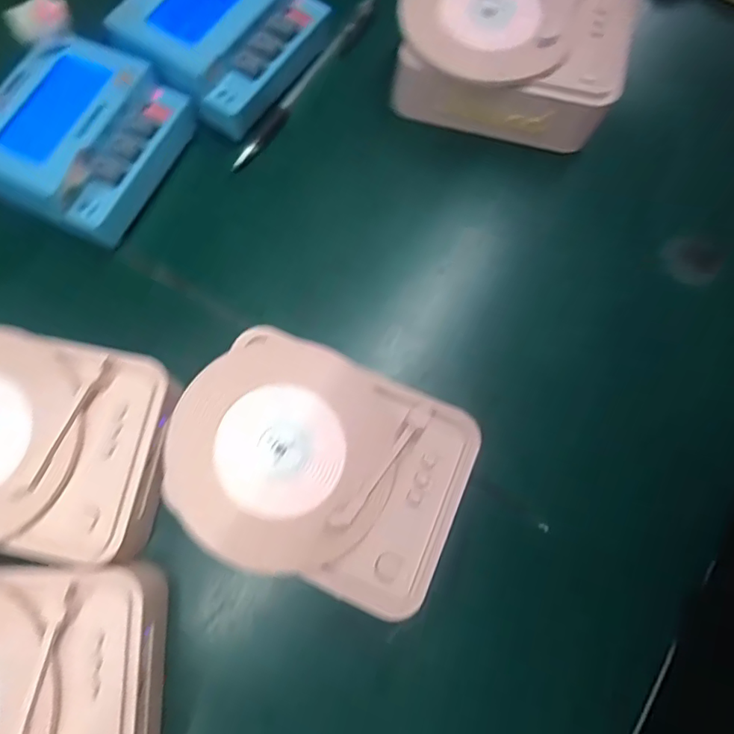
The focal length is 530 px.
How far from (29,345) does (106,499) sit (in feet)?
0.277

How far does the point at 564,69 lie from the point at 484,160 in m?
0.068

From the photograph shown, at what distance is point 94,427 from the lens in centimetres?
23.6

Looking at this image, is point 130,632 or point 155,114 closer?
point 130,632

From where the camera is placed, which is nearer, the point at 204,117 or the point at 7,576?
the point at 7,576

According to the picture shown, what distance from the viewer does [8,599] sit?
8.26 inches

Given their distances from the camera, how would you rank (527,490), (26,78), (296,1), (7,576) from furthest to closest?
1. (527,490)
2. (296,1)
3. (26,78)
4. (7,576)

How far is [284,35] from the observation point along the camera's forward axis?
12.69 inches

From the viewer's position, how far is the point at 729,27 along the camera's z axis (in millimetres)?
395

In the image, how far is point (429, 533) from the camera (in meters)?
0.241

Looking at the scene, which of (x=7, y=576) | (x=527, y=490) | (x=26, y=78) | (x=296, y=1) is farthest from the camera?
(x=527, y=490)

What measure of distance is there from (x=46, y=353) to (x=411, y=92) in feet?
0.842

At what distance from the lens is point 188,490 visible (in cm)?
22.6

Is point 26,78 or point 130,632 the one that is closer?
point 130,632

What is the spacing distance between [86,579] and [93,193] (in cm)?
20.4

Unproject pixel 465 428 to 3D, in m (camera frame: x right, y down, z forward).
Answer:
(0.043, 0.029, 0.253)

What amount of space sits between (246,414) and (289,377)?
2.6cm

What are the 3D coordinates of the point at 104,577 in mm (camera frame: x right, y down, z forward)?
(-116, 92, 220)

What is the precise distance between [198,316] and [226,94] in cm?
13.7

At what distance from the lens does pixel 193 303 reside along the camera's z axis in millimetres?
303

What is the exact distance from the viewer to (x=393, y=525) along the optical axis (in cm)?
23.8

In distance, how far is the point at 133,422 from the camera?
239 millimetres

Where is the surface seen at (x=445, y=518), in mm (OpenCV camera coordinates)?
(33, 68, 245)
